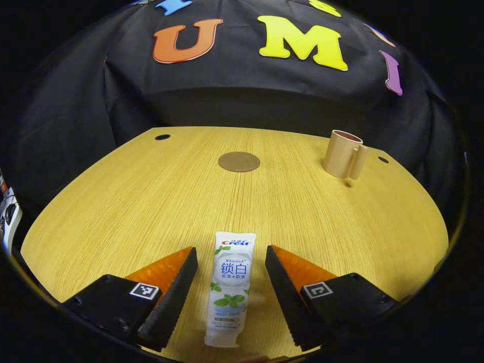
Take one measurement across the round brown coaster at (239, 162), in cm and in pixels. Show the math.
Real size ≈ 9.7 cm
Edges: (218, 161), (260, 161)
Size in pixels = 260 − 218 = 42 px
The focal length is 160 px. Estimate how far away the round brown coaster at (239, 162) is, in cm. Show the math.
Depth = focal length × real size / size in pixels = 160 × 9.7 / 42 = 37.0 cm
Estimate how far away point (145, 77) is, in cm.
43.0
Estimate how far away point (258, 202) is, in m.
0.25
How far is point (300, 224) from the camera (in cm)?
21.3
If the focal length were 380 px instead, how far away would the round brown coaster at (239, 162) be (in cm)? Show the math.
Depth = focal length × real size / size in pixels = 380 × 9.7 / 42 = 87.8 cm
